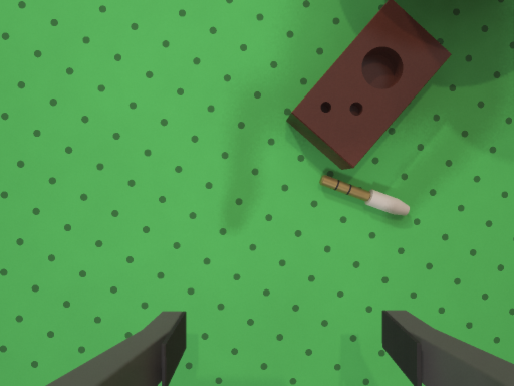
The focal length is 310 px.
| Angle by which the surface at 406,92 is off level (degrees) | 0 |
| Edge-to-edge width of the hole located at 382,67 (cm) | 2.2 |
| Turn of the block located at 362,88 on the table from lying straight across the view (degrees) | 49 |
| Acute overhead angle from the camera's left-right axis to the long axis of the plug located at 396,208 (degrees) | 20 |
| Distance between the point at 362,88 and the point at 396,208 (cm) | 6.9 |
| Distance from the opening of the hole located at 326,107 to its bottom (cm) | 0.7 |
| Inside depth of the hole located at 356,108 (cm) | 0.6 |
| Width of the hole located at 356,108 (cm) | 0.7 |
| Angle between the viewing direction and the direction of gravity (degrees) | 3 |
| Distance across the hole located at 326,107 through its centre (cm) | 0.6 |
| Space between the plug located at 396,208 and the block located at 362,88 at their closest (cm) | 0.6 |
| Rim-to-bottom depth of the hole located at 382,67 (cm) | 1.0 |
